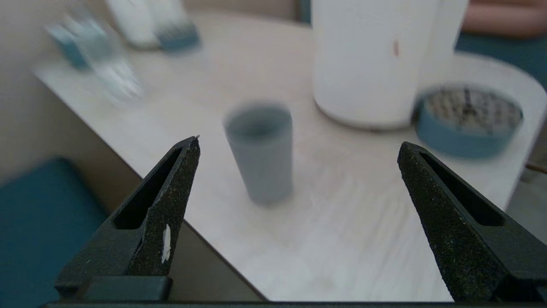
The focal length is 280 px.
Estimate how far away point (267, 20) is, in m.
0.940
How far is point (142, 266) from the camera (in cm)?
7.4
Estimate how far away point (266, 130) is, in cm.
35.0
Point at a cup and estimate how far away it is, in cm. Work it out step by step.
Pixel: (259, 123)
Edges: (252, 103), (279, 201)
Size in pixels = sqrt((279 - 252)**2 + (201 - 103)**2) = 102 px
Actual size ~ 12.9 cm
Distance = focal length * actual size / size in pixels = 280 * 12.9 / 102 = 35.4 cm
